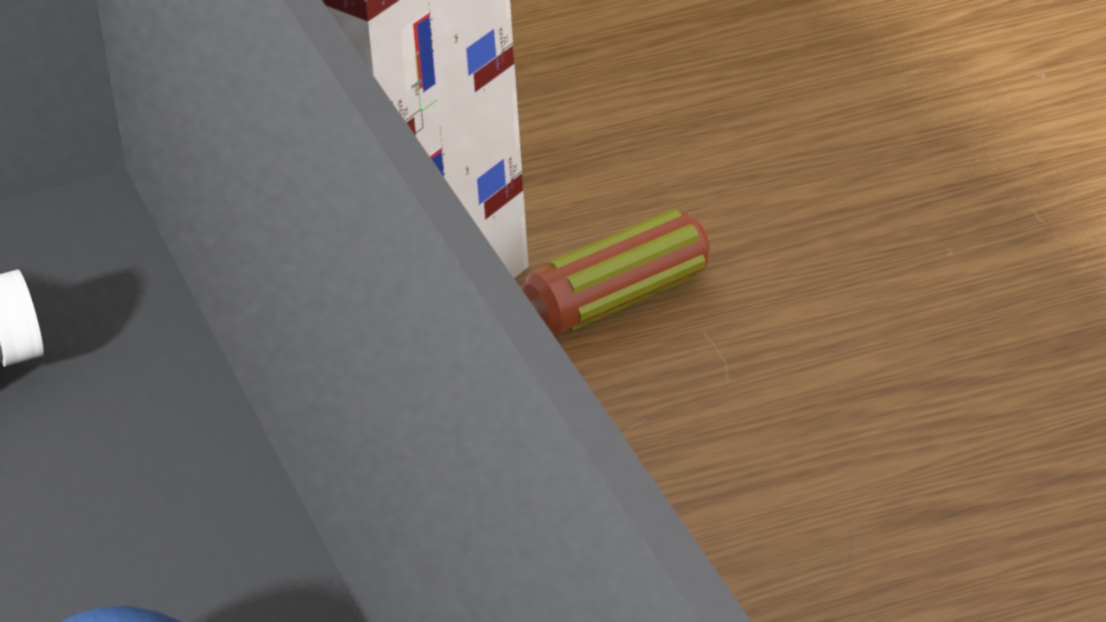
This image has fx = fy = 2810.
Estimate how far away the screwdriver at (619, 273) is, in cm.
96.3
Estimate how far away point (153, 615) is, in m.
0.772
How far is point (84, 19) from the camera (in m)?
1.013
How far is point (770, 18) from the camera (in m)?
1.123
